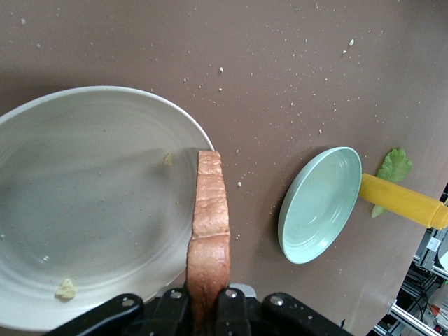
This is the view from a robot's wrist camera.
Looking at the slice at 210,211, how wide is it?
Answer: Around 1.9cm, I'd say.
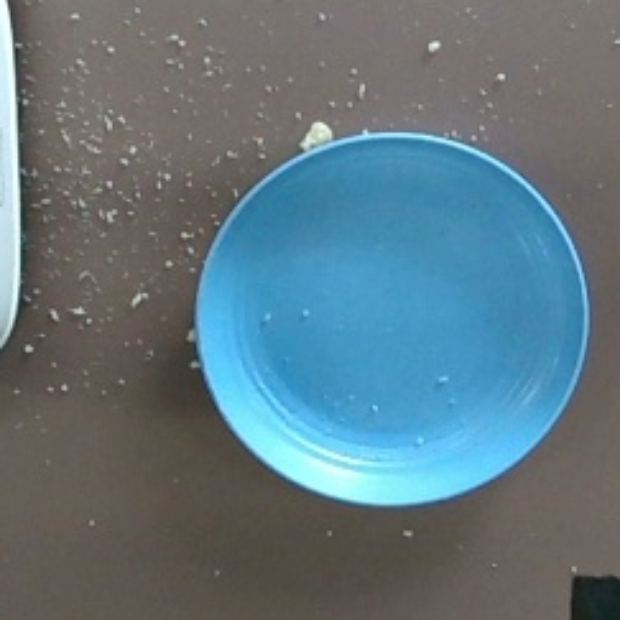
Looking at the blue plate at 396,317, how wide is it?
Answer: Around 19.7cm, I'd say.
